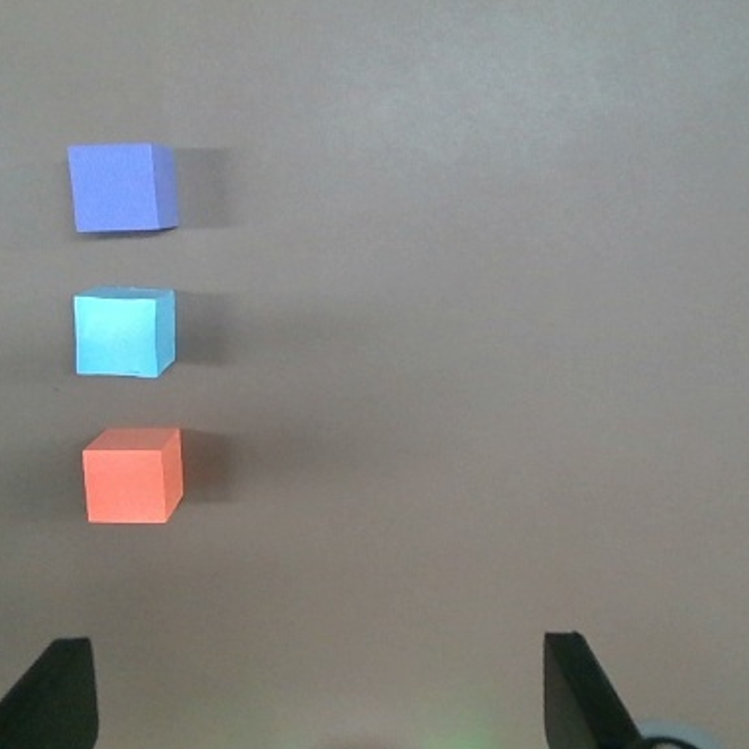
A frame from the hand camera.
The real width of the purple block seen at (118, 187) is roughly 2.9 inches.
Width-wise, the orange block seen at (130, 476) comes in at 3.1 inches.
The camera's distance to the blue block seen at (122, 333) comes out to 22.0 inches.
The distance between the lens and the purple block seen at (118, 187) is 21.2 inches.
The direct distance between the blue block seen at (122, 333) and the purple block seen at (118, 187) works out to 4.1 inches.
